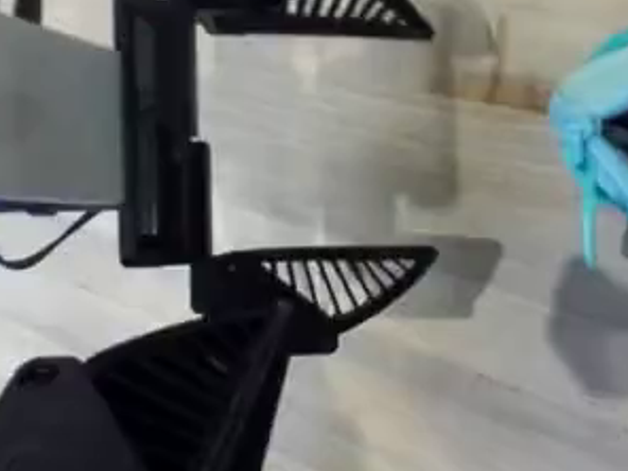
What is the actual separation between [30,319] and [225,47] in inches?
10.61

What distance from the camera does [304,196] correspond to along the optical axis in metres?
0.468

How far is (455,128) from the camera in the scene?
40.4 centimetres

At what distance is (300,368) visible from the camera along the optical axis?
1.543 feet

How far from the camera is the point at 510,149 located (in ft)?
1.262

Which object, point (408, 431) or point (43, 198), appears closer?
point (43, 198)

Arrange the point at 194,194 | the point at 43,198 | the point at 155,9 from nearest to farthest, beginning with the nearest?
the point at 43,198 < the point at 155,9 < the point at 194,194

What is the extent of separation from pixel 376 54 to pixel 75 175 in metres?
0.213

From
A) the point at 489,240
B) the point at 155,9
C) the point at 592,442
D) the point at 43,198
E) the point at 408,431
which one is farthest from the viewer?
the point at 408,431

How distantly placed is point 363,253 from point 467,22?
0.485 ft

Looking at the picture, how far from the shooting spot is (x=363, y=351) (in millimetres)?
442

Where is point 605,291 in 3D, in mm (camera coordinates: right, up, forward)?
(139, -27, 354)

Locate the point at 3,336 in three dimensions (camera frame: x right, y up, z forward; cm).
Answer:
(-23.5, -7.8, 65.1)

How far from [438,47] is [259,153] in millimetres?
135

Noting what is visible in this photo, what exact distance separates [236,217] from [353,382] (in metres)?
0.129

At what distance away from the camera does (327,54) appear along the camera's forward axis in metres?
0.455

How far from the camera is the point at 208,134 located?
0.514 m

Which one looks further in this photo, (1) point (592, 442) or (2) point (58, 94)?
(1) point (592, 442)

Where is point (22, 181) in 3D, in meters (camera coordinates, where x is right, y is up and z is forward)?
(-0.085, 0.016, 0.250)

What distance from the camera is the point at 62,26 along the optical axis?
1.971 ft

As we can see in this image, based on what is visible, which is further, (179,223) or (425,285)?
(425,285)

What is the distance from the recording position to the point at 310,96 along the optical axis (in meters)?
0.463

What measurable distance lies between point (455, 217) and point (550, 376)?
96mm
